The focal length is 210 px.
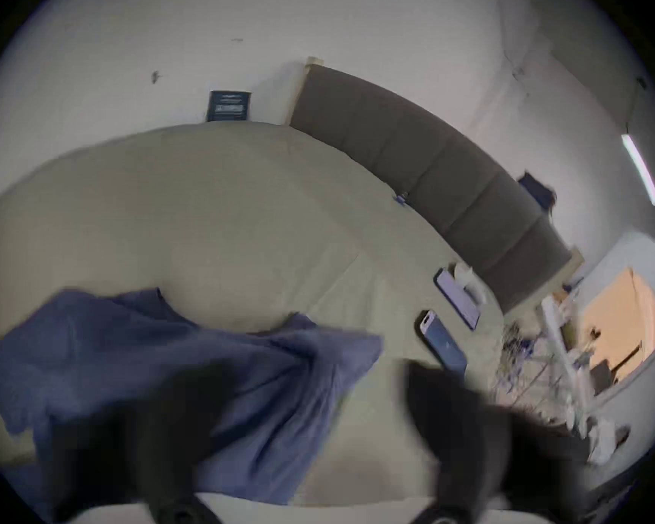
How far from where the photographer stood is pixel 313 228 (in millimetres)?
385

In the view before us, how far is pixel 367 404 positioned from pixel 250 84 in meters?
1.033

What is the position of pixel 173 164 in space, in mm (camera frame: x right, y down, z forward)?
(-336, -220, 360)

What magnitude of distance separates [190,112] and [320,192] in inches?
24.18

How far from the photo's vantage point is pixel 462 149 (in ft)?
1.505

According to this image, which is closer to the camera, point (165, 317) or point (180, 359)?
point (180, 359)

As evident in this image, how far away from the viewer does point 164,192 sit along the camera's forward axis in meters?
0.300

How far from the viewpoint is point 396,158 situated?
0.589 metres

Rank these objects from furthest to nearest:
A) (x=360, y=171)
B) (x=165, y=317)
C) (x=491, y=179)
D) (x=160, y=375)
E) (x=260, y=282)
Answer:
(x=360, y=171)
(x=491, y=179)
(x=260, y=282)
(x=165, y=317)
(x=160, y=375)

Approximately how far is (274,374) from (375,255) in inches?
12.24

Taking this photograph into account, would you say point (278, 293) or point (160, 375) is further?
point (278, 293)

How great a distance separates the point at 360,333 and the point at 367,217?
0.280m

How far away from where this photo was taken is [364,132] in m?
0.621

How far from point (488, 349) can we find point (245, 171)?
0.698 m

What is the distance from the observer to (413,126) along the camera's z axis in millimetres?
521

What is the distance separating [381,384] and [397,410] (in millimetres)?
44

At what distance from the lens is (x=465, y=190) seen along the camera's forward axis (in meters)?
0.492

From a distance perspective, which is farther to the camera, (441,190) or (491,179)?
(441,190)

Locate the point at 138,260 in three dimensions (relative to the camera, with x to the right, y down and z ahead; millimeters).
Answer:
(-247, -4, 209)

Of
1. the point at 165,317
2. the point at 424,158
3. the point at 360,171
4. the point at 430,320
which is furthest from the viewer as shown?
the point at 360,171

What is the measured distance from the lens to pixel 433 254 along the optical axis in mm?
495

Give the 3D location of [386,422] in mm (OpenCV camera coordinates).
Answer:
(77, 202, 215)

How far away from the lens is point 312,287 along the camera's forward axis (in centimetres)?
30.1
